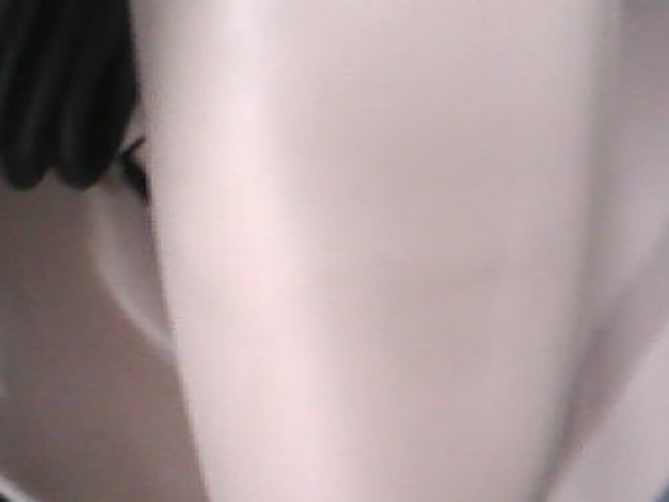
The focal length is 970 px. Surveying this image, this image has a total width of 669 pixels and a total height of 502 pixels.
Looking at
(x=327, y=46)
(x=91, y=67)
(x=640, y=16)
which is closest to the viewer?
(x=327, y=46)

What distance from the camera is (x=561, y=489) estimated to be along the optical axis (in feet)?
0.64

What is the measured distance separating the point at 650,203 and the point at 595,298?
21 millimetres

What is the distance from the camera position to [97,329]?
0.572 ft

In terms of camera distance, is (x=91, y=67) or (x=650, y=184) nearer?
(x=91, y=67)

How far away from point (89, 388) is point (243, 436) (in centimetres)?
8.5

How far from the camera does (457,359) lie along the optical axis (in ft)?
0.27

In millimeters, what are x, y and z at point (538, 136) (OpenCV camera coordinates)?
(17, -9, 80)

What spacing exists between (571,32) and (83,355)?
11.5cm

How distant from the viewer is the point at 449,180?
0.08 metres

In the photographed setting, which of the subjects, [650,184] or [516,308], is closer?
[516,308]

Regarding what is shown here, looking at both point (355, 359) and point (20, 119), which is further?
point (20, 119)

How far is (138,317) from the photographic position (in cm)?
18.2

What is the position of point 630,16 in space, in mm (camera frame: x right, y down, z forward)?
(53, -42, 175)

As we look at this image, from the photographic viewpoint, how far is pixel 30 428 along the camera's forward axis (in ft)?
0.50

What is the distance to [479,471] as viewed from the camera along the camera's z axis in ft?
0.28

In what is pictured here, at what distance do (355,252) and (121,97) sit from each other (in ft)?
0.28

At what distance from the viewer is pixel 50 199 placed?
0.17 m

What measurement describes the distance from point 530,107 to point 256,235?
0.03 meters

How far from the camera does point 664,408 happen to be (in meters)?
0.18

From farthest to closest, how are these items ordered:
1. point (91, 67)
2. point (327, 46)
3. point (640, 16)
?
point (640, 16)
point (91, 67)
point (327, 46)

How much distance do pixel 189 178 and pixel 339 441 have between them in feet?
0.09

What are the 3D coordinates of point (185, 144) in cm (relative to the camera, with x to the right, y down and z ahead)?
(-1.2, -0.9, 8.3)
